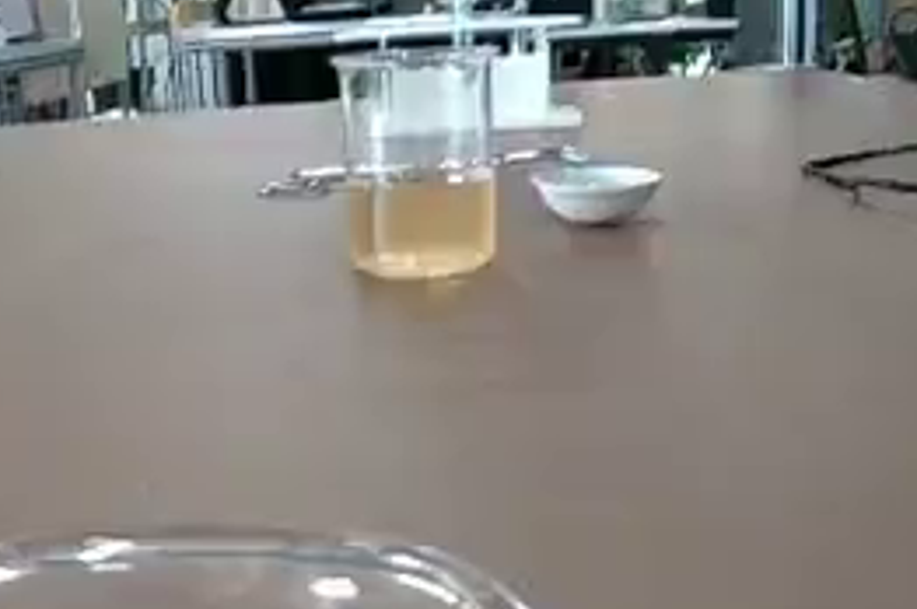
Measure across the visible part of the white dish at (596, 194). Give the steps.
Actual size ≈ 5.8 cm
Edges: (540, 194), (652, 194)
Size in the image = 652 − 540 = 112 px
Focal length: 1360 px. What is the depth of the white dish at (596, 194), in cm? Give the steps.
Distance = focal length × actual size / size in the image = 1360 × 5.8 / 112 = 70.4 cm
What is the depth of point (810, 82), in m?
1.501
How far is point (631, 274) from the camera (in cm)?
61.2
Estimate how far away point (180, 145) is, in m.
1.350
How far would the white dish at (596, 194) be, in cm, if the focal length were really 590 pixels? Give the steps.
Distance = focal length × actual size / size in the image = 590 × 5.8 / 112 = 30.6 cm
